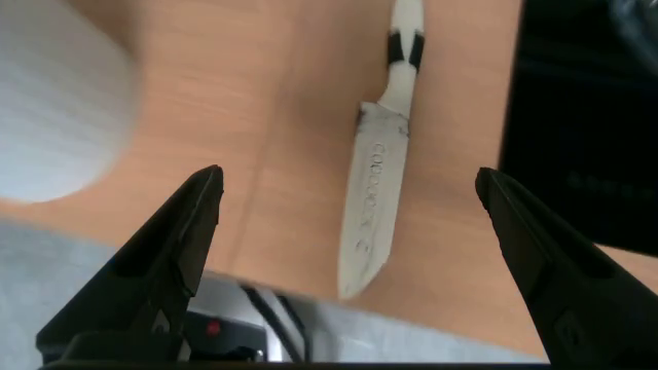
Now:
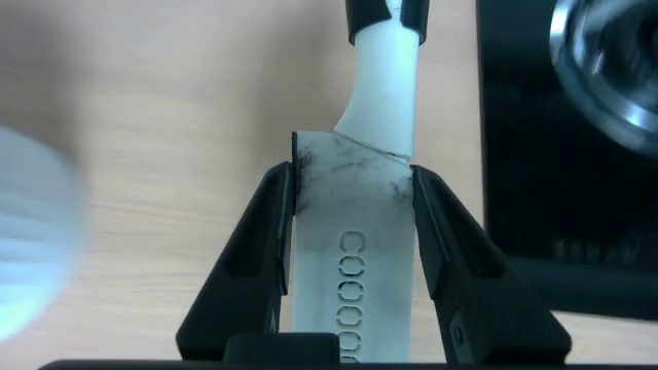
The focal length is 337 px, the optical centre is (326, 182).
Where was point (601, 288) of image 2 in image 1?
[612, 221]
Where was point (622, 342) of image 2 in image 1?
hidden
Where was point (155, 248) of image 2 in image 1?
[197, 138]
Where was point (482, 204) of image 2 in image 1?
[503, 129]
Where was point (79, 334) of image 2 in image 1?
[133, 200]
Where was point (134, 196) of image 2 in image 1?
[181, 92]
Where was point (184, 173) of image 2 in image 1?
[225, 75]
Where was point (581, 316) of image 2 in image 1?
hidden
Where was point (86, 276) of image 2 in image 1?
[140, 156]
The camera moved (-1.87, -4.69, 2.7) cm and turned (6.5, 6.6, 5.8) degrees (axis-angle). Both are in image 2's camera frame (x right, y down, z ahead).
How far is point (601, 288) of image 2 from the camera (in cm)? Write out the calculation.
Match in image 1: (612, 221)
Lens distortion: small
Corrected for the turn = (612, 221) rotated by (-6.5, -6.6, -5.8) degrees = (558, 230)
Disparity in y = 230 − 288 = -58 px
Pixels from centre = 230 − 182 = 48 px
Depth = (focal length × move down − pixels from centre × move ahead) / disparity = (337 × (-4.69) − 48 × 2.7) / (-58) = (-1580.53 − 129.6) / (-58) = -1710.13 / (-58) = 29.5 cm
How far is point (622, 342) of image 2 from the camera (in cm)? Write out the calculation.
Match in image 1: hidden, so can't triangulate
Depth by eye ≈ 27.6 cm
